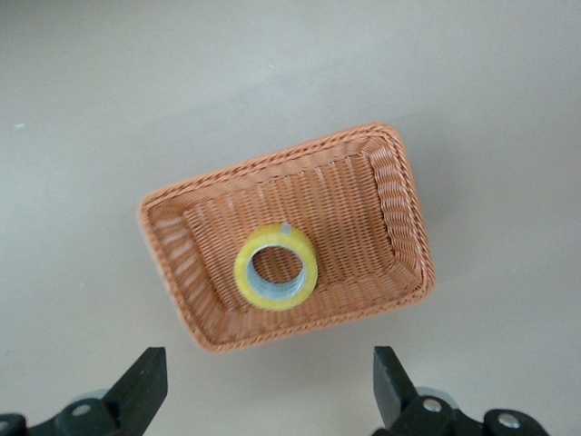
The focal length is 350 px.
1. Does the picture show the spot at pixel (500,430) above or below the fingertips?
below
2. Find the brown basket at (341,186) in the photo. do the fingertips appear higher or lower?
lower
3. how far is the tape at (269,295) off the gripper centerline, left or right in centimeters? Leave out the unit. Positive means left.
+2.4
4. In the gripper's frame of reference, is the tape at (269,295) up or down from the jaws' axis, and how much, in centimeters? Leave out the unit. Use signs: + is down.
+6.9
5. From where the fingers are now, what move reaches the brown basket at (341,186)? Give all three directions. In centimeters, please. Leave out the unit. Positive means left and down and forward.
[-7.7, -8.2, +33.6]
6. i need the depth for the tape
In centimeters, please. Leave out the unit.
49.3
